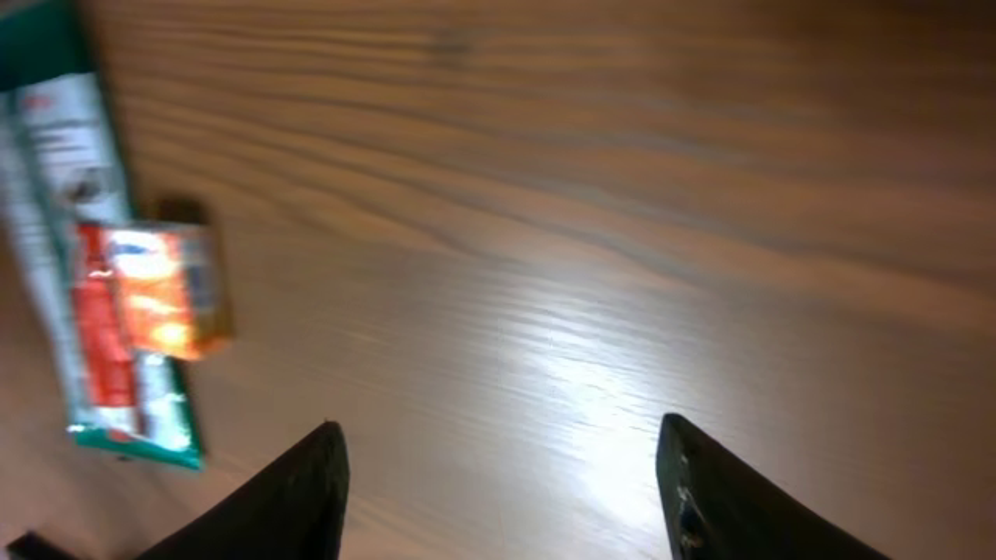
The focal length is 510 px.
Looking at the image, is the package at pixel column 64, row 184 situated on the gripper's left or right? left
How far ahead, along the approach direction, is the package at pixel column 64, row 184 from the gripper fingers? approx. 0.233 metres
